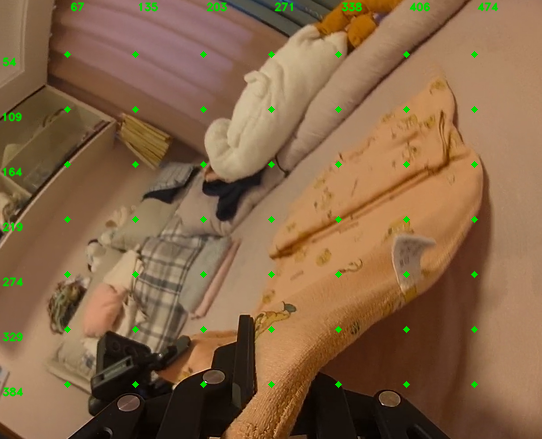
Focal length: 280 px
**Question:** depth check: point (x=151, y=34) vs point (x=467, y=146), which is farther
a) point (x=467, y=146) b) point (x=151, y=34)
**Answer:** b

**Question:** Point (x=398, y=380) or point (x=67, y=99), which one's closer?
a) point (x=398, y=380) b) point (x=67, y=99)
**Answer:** a

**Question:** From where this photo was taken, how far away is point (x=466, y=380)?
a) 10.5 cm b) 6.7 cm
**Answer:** a

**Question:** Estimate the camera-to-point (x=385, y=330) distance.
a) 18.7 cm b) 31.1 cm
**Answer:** a

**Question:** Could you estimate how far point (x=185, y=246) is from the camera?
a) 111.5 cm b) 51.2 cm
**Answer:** a

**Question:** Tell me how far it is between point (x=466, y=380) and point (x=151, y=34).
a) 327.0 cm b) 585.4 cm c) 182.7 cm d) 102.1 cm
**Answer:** c

